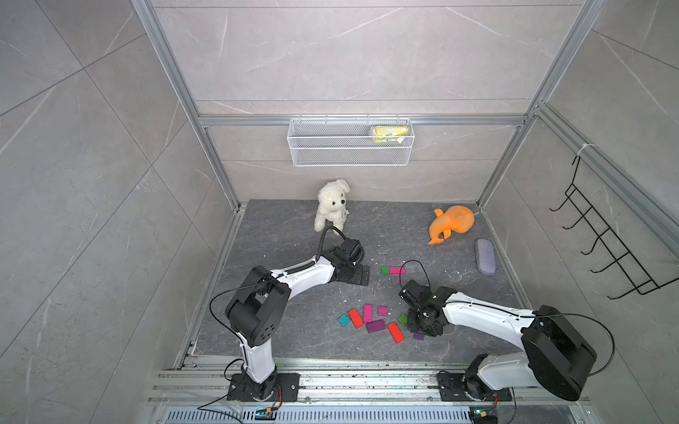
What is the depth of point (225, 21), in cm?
72.7
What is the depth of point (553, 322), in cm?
44.9
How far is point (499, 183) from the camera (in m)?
1.152
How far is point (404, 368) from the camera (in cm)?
79.9
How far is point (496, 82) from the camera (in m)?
0.861
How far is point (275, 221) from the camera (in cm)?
117.3
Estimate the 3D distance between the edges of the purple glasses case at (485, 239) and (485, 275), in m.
0.161
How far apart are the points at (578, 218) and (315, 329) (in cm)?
87.8
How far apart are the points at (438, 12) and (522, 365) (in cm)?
89.4
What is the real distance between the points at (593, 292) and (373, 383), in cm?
67.6
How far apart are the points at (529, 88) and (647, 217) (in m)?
0.543
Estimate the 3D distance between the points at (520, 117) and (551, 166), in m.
0.214
